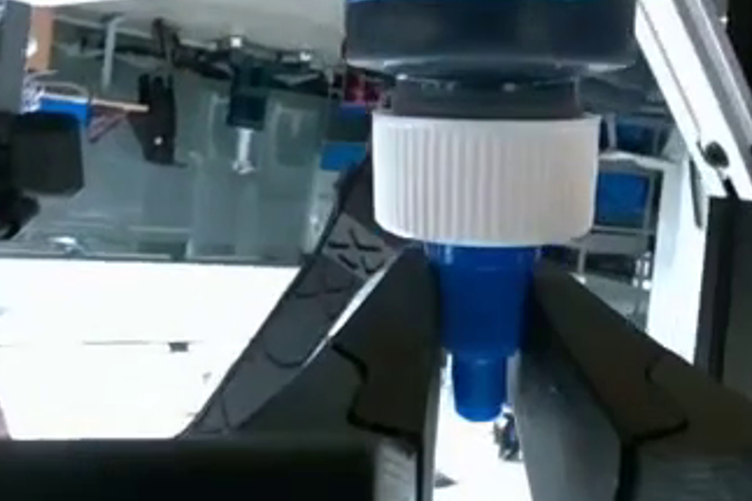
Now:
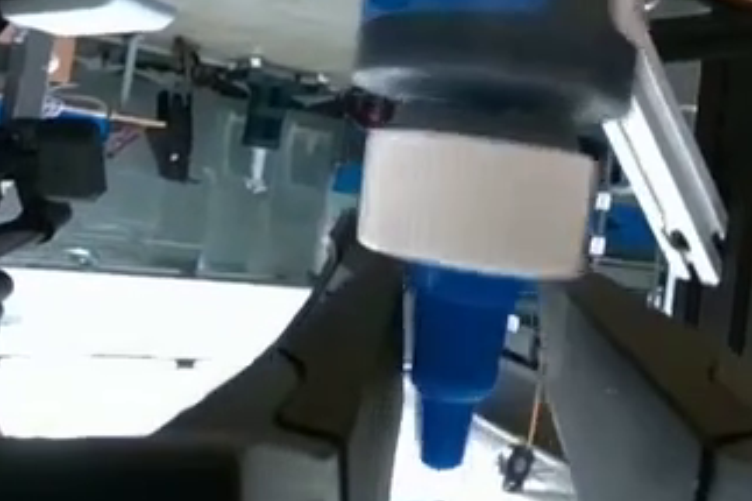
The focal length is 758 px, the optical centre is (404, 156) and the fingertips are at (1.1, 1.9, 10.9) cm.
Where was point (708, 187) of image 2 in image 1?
[746, 98]
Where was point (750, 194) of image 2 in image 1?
out of view
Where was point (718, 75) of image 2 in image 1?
out of view
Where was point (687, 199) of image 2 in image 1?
[726, 109]
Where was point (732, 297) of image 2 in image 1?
out of view
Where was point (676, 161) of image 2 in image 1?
[714, 70]
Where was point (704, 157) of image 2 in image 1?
[741, 67]
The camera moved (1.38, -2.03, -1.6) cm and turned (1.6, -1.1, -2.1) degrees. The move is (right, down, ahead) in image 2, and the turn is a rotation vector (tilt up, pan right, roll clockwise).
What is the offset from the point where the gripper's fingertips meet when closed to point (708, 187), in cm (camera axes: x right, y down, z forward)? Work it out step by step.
Match in image 1: (746, 98)
Lens distortion: small
With the camera's turn undone = (746, 98) rotated by (-1.6, 1.1, 2.1) degrees = (765, 132)
Parallax in x = 765 - 708 = 57 px
Pixels from centre = 765 - 404 = 361 px
Depth = (focal length * move right - pixels from centre * move ahead) / parallax = (758 * 1.38 - 361 * (-1.6)) / 57 = (1046.04 - (-577.6)) / 57 = 1623.64 / 57 = 28.5 cm
Right of the camera = (x - centre x) * depth / focal length = (708 - 404) * 28.5 / 758 = 11.4 cm
Down from the camera = (y - centre y) * depth / focal length = (187 - 156) * 28.5 / 758 = 1.2 cm
Offset = (right, down, depth) - fingertips = (11.4, 1.2, 28.5) - (1.1, 1.9, 10.9) = (10.3, -0.7, 17.6) cm
Between the fingers? no
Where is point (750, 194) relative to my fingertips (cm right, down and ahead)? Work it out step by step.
Match in image 1: out of view, so can't triangulate
Estimated depth: about 28.6 cm
Right of the camera = (x - centre x) * depth / focal length = (750 - 404) * 28.6 / 758 = 13.1 cm
Down from the camera = (y - centre y) * depth / focal length = (194 - 156) * 28.6 / 758 = 1.4 cm
Offset = (right, down, depth) - fingertips = (13.1, 1.4, 28.6) - (1.1, 1.9, 10.9) = (12.0, -0.5, 17.7) cm
Between the fingers? no
